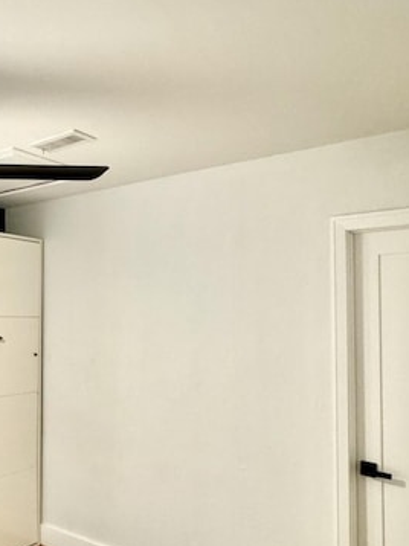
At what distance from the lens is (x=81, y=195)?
3.59 metres

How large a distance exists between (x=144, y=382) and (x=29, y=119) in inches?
68.7

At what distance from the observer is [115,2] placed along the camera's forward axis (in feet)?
4.73

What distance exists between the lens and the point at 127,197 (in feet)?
11.1

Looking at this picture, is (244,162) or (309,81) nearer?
(309,81)

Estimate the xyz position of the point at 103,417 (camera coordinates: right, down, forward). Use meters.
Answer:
(-0.69, 0.97, 3.40)

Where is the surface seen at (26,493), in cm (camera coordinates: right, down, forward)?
(-126, 157, 348)

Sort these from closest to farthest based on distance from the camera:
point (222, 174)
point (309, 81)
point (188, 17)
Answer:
point (188, 17)
point (309, 81)
point (222, 174)

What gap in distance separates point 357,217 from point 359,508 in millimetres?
1396

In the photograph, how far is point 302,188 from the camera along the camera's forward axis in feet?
9.34

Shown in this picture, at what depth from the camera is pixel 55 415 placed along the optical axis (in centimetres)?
360

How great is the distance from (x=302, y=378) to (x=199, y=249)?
0.91 metres

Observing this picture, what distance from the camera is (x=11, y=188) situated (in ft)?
10.9

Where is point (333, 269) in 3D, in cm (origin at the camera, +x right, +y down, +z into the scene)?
(59, -1, 273)

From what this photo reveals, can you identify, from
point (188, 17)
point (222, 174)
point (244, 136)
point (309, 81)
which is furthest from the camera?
point (222, 174)

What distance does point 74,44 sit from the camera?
1.64m

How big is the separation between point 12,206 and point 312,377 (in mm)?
2525

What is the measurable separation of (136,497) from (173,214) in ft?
5.85

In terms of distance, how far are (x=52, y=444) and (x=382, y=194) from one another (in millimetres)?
2639

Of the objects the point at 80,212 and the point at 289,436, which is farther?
the point at 80,212

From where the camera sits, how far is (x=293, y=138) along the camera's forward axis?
2.67m

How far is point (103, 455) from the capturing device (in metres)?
3.37
